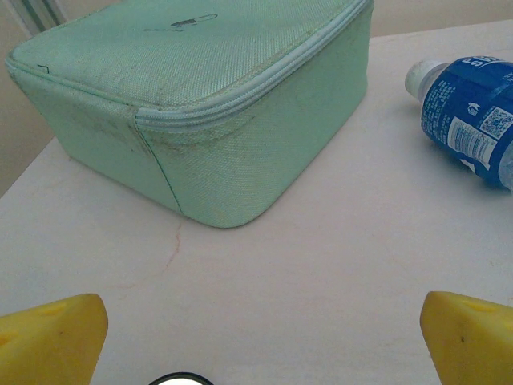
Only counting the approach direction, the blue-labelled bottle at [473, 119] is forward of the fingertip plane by 4 inches.
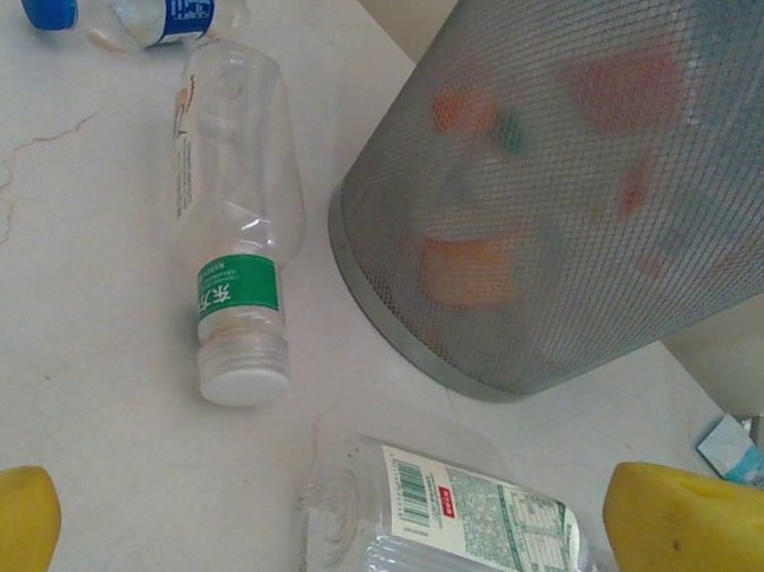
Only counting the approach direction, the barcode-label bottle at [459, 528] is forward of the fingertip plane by 3 inches.
